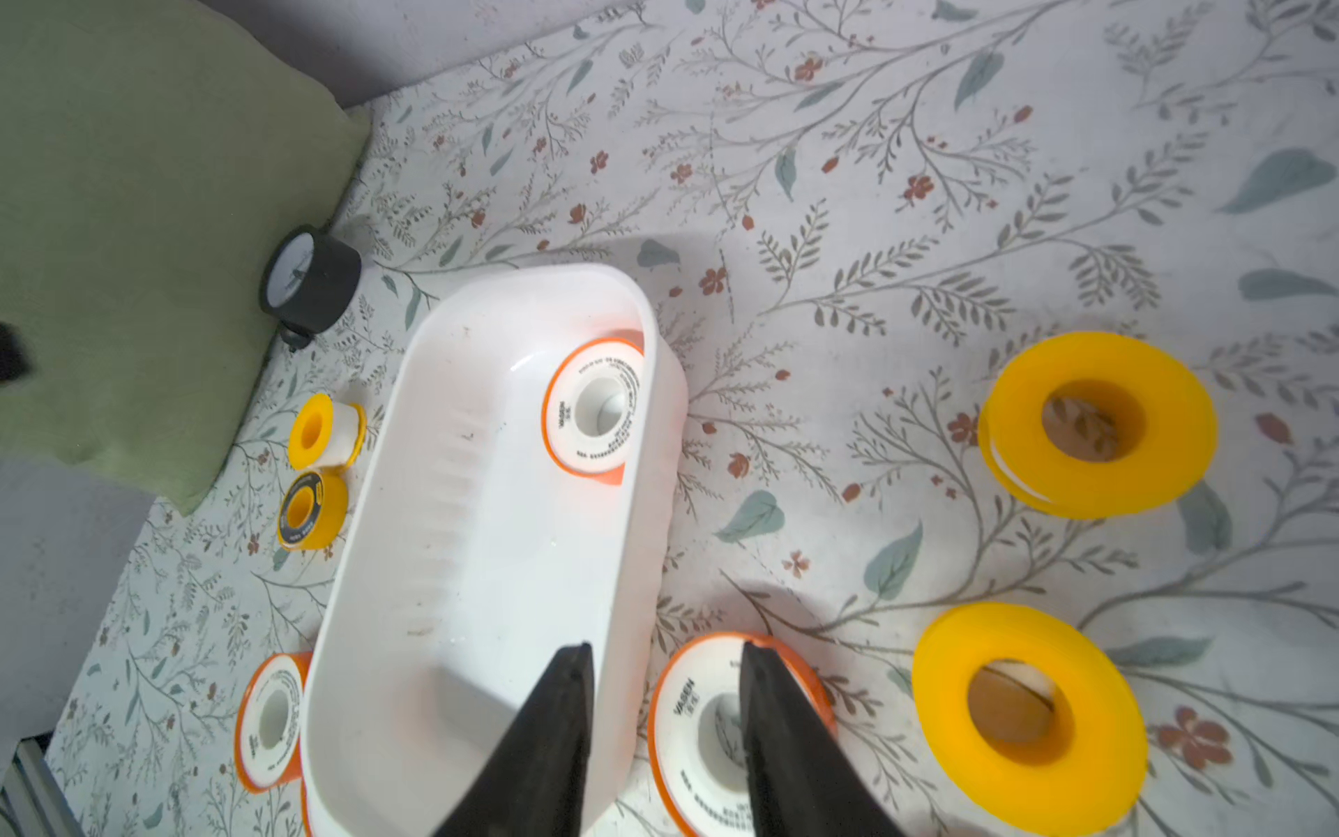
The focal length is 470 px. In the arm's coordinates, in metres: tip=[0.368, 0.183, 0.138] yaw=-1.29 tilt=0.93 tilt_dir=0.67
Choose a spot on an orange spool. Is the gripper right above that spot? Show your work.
Orange spool: at (713, 731)
Spot straight below the gripper: (800, 641)
Error right in the picture ~ -0.039 m
Error up in the picture ~ -0.034 m
Picture right, in the arm's axes = (cos(yaw), sin(yaw)) = (cos(-1.29), sin(-1.29)) = (0.277, -0.961)
Picture up, in the arm's axes = (-sin(yaw), cos(yaw)) = (0.961, 0.277)
Move = error right * picture right + error up * picture up = -0.039 * (0.277, -0.961) + (-0.034) * (0.961, 0.277) = (-0.043, 0.028) m
Target = tip + move = (0.368, 0.183) + (-0.043, 0.028) = (0.325, 0.211) m
Length of the move = sqrt((-0.043)**2 + 0.028**2) = 0.051 m
Lined up (within 0.02 m)? 0.051 >= 0.02, so no
